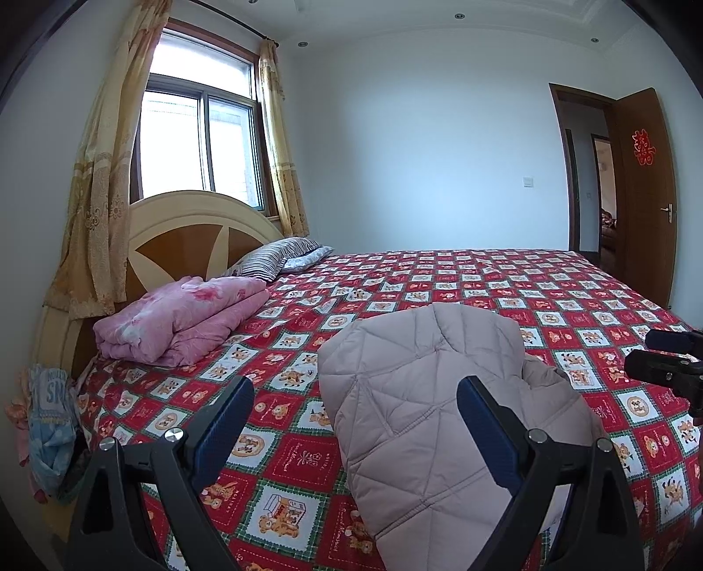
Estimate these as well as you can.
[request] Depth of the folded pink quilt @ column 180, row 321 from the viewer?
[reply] It's roughly 23.3 inches from the lens.
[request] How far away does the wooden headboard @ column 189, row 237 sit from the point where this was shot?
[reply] Roughly 44.2 inches.
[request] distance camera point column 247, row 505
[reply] Approximately 9.2 inches.
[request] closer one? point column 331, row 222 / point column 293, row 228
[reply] Looks like point column 293, row 228.
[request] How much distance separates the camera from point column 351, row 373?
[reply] It's roughly 12.3 inches from the lens.
